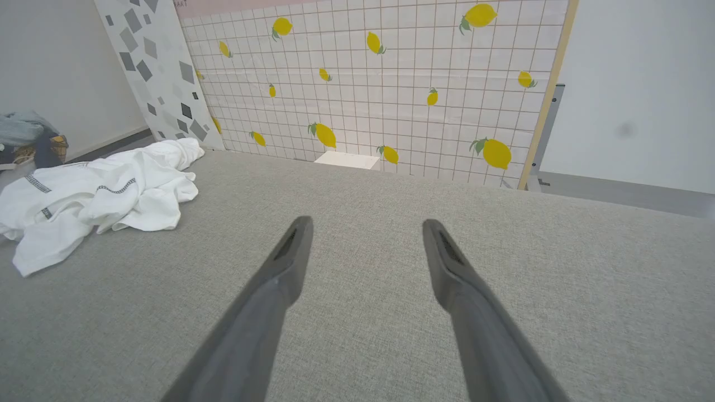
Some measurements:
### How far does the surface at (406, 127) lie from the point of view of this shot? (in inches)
Its depth is about 35.3 in.

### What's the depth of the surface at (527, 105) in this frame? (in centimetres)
It's 72.5 cm away.

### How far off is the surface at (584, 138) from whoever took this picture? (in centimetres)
Maybe 86.9 cm.

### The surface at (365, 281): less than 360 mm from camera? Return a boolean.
True

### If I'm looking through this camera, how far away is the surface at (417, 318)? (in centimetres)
It's 21.9 cm away.

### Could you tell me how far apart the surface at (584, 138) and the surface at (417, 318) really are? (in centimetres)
~98.5 cm

